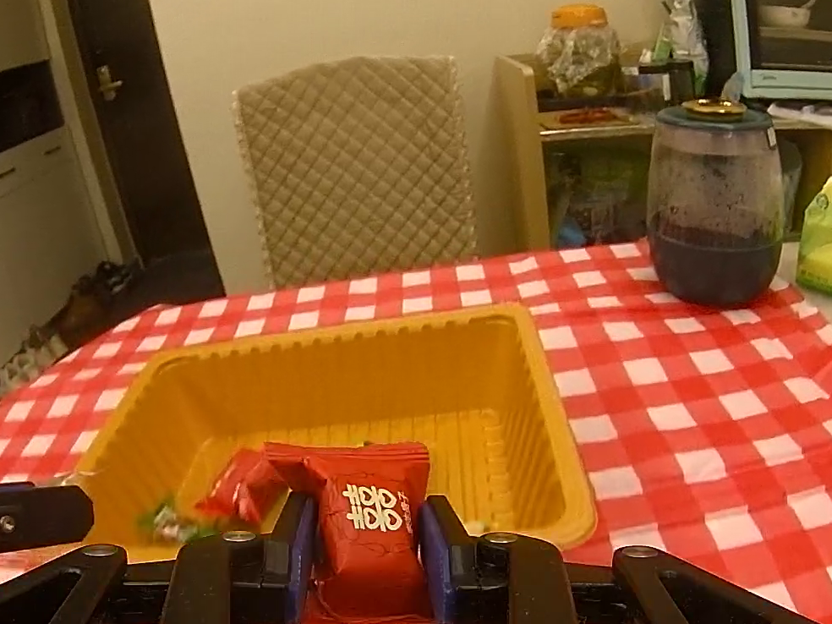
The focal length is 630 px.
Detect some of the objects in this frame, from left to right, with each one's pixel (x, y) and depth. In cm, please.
beige quilted chair: [356, 166]; 117.9 cm
yellow plastic tray: [476, 387]; 42.9 cm
plastic jar orange lid: [568, 16]; 106.9 cm
glass jar: [579, 51]; 105.6 cm
glass jar: [715, 205]; 44.5 cm

